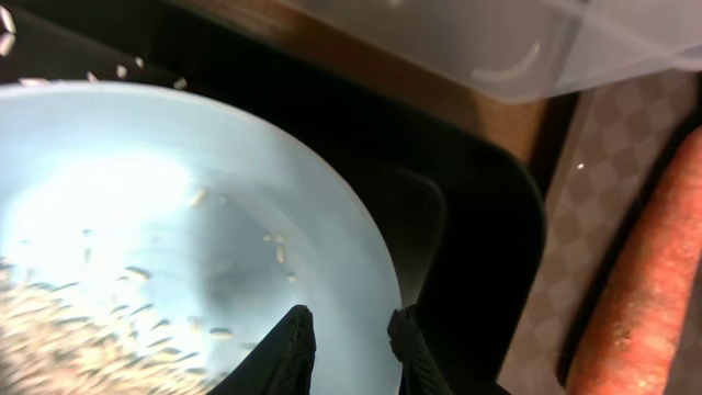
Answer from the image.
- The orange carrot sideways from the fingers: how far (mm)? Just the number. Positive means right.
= 102
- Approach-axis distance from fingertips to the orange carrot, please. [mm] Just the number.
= 23
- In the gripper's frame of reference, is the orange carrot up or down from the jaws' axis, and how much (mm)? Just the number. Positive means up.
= -34
